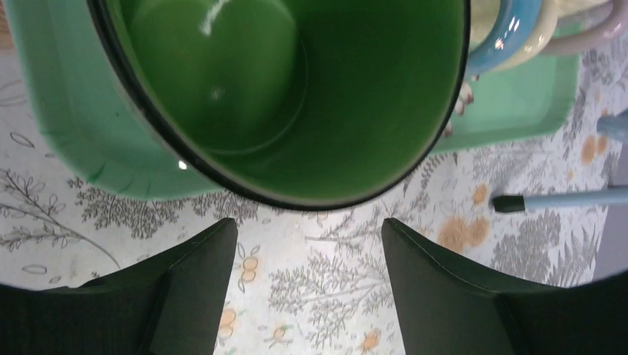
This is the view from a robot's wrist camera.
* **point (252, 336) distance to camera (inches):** 8.2
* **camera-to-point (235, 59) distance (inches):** 6.3
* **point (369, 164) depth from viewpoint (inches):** 4.1
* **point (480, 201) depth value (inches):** 12.4
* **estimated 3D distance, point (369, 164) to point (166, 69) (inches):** 4.2
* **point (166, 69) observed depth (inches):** 5.8
